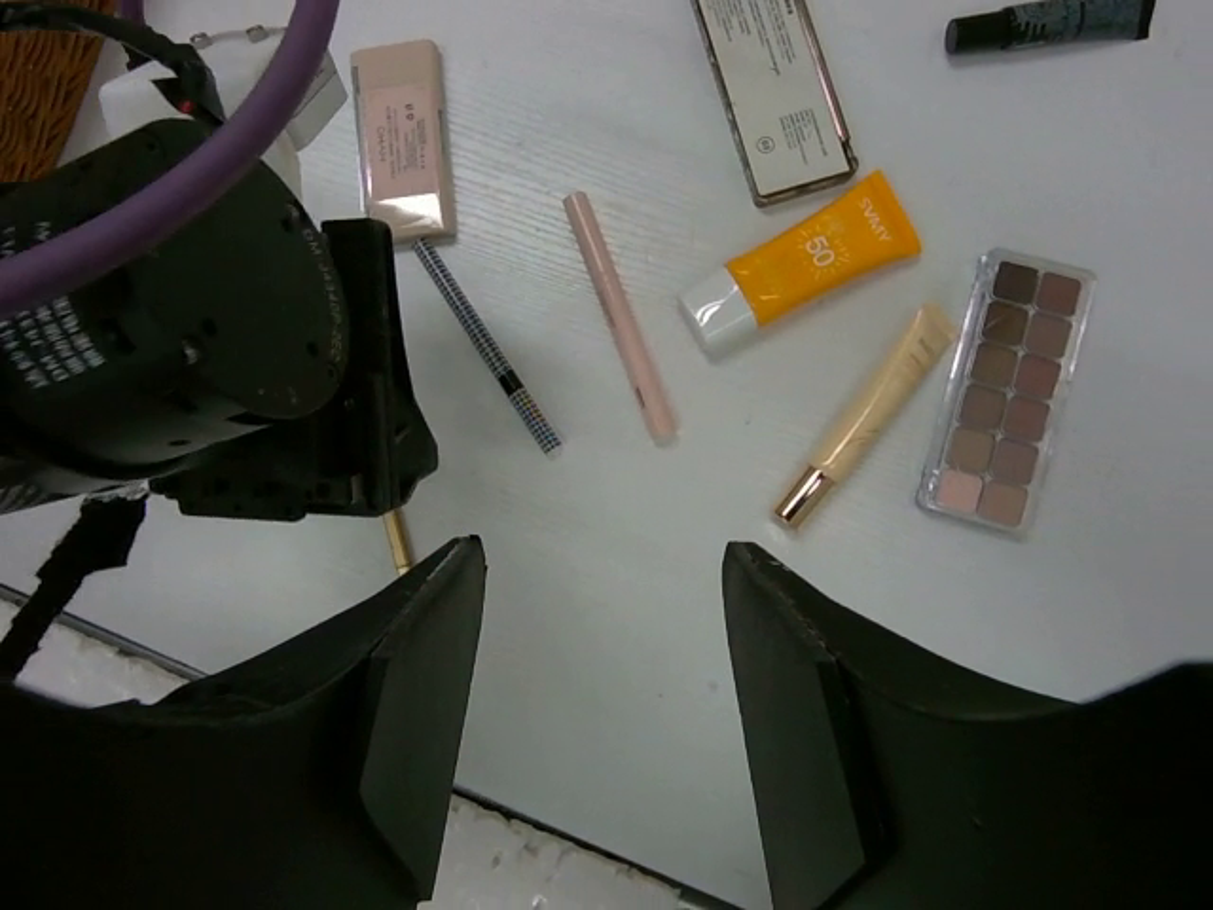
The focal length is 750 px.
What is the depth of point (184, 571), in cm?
38.3
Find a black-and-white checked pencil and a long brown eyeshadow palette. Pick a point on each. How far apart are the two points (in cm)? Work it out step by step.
Black-and-white checked pencil: at (423, 247), depth ≈ 37.9 cm
Long brown eyeshadow palette: at (1009, 383), depth ≈ 35.0 cm
Gap in the image plane ≈ 29.2 cm
Depth gap = 37.9 - 35.0 = 2.9 cm
Distance = sqrt(gap in the image plane^2 + depth gap^2) = sqrt(29.2^2 + 2.9^2) = 29.3 cm
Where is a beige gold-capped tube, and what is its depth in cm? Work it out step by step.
Position in the image: (933, 332)
Edges: (787, 525), (945, 314)
Size in the image = sqrt((945 - 787)^2 + (525 - 314)^2) = 264 px
Physical size ≈ 12.5 cm
Distance = focal length * physical size / size in the image = 750 * 12.5 / 264 = 35.5 cm
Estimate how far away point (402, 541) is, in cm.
37.2
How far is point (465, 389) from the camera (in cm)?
37.7
